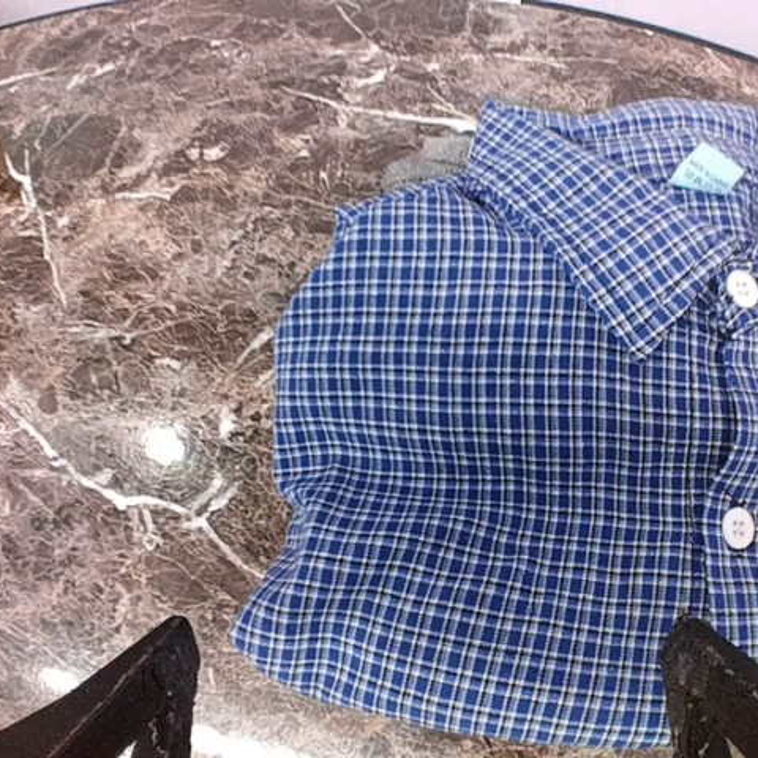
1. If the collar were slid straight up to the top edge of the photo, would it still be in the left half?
No
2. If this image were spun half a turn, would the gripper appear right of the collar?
Yes
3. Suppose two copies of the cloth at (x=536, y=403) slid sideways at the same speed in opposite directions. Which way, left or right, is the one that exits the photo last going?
Left
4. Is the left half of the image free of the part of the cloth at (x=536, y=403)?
Yes
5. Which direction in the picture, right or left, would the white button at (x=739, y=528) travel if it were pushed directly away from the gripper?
Right
